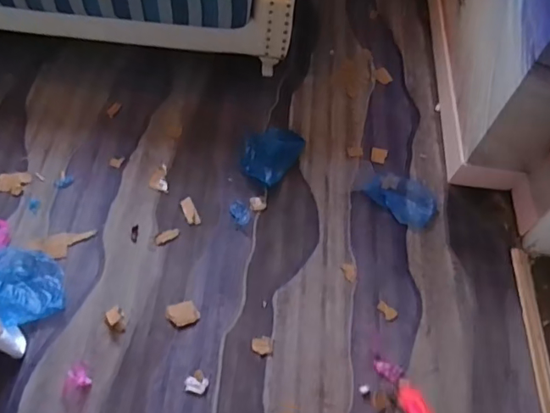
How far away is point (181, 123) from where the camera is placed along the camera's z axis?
161.7cm

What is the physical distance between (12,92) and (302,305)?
3.860 ft

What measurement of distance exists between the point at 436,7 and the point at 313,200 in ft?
3.053

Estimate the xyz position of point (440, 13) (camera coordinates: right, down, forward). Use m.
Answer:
(0.601, -0.700, 1.793)

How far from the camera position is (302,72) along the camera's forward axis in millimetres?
1760

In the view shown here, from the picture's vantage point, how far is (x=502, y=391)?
50.38 inches

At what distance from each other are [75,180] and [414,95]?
1.160 m

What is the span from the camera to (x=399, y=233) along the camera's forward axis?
146.6cm

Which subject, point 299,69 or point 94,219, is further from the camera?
point 299,69

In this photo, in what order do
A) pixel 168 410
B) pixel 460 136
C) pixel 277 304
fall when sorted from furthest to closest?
pixel 460 136 → pixel 277 304 → pixel 168 410

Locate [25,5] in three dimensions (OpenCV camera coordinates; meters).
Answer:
(-0.758, -0.609, 1.488)

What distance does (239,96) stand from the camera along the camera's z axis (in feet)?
5.513

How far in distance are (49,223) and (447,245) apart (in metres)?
1.149

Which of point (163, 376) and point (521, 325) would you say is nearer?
point (163, 376)

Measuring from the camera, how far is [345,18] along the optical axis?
1897mm

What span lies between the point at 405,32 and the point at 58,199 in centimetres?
136.7

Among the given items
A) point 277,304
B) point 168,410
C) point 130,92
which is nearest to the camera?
point 168,410

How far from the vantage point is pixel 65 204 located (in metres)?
1.436

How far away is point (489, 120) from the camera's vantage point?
136.9cm

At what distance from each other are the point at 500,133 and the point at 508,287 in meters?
0.432

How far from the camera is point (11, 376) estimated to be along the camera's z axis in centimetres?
117.3

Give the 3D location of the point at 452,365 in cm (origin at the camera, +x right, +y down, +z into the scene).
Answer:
(46.4, 41.3, 130.2)

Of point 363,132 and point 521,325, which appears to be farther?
point 363,132
